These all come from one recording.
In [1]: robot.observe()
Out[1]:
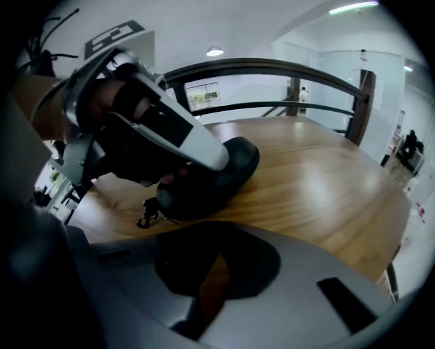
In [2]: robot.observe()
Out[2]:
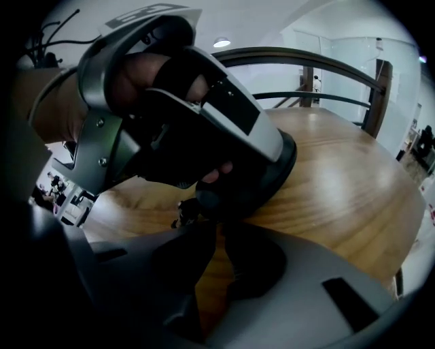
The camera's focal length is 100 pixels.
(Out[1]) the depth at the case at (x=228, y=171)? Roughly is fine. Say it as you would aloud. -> one hundred twenty millimetres
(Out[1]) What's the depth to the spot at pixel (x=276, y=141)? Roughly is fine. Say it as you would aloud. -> two hundred forty-eight millimetres
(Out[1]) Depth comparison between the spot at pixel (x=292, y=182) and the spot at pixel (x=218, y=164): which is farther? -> the spot at pixel (x=292, y=182)
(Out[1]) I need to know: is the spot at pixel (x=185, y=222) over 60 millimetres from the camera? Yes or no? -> yes
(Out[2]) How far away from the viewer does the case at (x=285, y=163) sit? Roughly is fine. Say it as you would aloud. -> ninety-five millimetres
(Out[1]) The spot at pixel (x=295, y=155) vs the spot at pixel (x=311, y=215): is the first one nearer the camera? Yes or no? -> no
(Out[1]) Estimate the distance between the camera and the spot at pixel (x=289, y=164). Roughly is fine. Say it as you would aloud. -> one hundred seventy-three millimetres
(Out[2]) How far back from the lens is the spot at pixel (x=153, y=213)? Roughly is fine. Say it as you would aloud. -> one hundred forty-nine millimetres
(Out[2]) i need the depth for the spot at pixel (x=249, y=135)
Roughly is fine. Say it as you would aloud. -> seventy-six millimetres
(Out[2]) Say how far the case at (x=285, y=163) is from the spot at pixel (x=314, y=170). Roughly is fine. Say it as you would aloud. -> ninety-five millimetres
